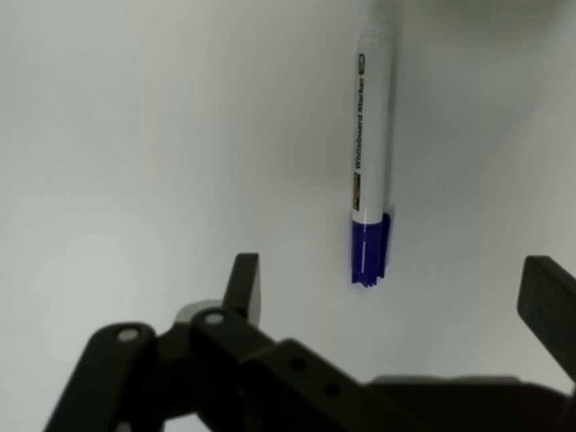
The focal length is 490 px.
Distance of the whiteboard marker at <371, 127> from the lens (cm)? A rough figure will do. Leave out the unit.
23
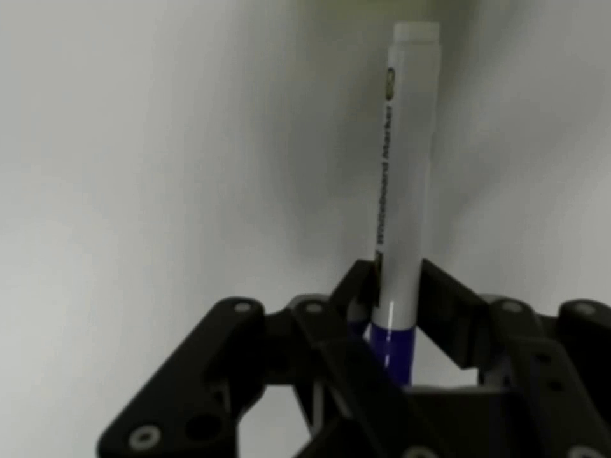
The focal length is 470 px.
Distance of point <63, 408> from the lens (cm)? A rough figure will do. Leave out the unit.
23
